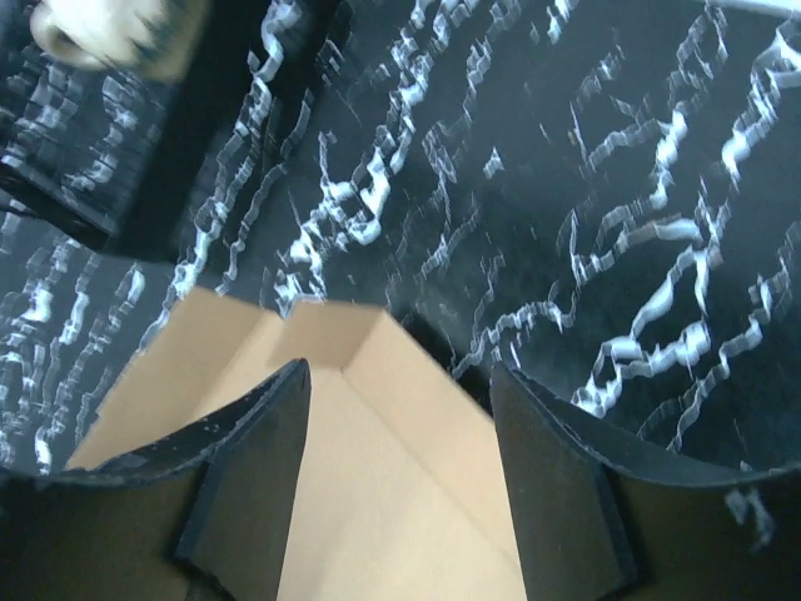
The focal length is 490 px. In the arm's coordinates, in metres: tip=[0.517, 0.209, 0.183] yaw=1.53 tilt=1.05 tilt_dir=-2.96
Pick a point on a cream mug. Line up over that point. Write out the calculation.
Cream mug: at (148, 38)
Spot straight below the gripper: (503, 371)
Gap right in the image ≈ -0.226 m
Gap up in the image ≈ 0.235 m
Image right, in the arm's axes = (cos(yaw), sin(yaw)) = (cos(1.53), sin(1.53)) = (0.041, 0.999)
Image up, in the arm's axes = (-sin(yaw), cos(yaw)) = (-0.999, 0.041)
Move = gap right · image right + gap up · image up = -0.226 · (0.041, 0.999) + 0.235 · (-0.999, 0.041) = (-0.244, -0.216) m
New position = tip + move = (0.517, 0.209) + (-0.244, -0.216) = (0.273, -0.007) m
Distance to move = √((-0.244)² + (-0.216)²) = 0.326 m
Lined up before the move (within 0.02 m)? 0.326 ≥ 0.02, so no
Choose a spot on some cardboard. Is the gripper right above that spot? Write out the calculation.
Cardboard: at (402, 516)
Spot straight below the gripper: (503, 371)
Gap right in the image ≈ -0.071 m
Gap up in the image ≈ -0.094 m
Image right, in the arm's axes = (cos(yaw), sin(yaw)) = (cos(1.53), sin(1.53)) = (0.041, 0.999)
Image up, in the arm's axes = (-sin(yaw), cos(yaw)) = (-0.999, 0.041)
Move = gap right · image right + gap up · image up = -0.071 · (0.041, 0.999) + (-0.094) · (-0.999, 0.041) = (0.091, -0.075) m
New position = tip + move = (0.517, 0.209) + (0.091, -0.075) = (0.608, 0.134) m
Distance to move = √(0.091² + (-0.075)²) = 0.118 m
Lined up (within 0.02 m)? 0.118 ≥ 0.02, so no
